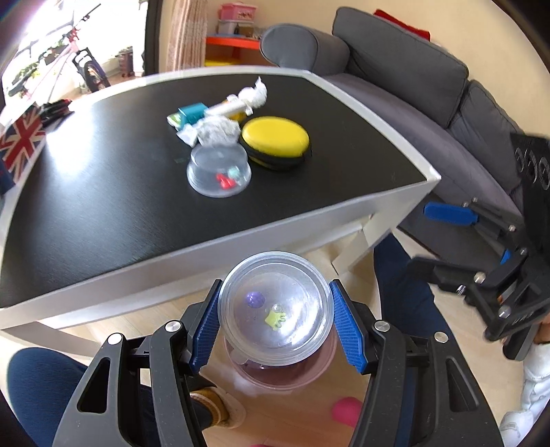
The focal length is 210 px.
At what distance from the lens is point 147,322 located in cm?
46.7

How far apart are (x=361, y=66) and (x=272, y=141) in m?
1.10

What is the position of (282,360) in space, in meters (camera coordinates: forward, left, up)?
(0.092, -0.002, -0.063)

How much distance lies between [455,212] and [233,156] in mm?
219

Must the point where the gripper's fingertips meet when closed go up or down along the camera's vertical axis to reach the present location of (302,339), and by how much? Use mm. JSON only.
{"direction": "down", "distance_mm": 21}

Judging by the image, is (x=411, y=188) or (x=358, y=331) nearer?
(x=358, y=331)

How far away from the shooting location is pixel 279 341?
10.0cm

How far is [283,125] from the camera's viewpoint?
8.35 inches

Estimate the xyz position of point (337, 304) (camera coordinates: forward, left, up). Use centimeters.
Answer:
(10.1, -3.1, -3.6)

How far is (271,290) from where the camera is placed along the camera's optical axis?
4.34 inches

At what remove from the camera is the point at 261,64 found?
1.26 m

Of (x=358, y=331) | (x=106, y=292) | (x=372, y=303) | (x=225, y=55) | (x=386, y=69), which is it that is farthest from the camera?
(x=225, y=55)

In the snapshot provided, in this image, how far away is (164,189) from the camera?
0.556ft

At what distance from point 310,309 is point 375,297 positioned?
65.5 centimetres

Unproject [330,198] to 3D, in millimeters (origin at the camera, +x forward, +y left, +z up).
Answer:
(204, -52, 34)

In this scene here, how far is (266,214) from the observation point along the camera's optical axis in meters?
0.18

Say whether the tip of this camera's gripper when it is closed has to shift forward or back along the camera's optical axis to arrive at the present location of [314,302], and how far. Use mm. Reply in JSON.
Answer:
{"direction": "back", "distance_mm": 21}

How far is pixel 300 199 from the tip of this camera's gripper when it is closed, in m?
0.09

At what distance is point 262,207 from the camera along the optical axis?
0.590 feet

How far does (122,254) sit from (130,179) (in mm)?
85

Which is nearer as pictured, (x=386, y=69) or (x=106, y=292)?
(x=106, y=292)

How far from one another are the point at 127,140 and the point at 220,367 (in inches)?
20.94

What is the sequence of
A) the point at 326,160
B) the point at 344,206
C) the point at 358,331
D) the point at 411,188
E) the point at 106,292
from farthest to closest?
the point at 411,188 > the point at 326,160 > the point at 344,206 > the point at 106,292 > the point at 358,331

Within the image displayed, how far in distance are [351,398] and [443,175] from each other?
0.76 meters

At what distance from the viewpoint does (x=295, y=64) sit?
560 mm

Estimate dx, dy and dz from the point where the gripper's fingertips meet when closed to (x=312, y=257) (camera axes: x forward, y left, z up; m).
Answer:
(0.567, -0.118, -0.045)

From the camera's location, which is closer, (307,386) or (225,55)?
(307,386)
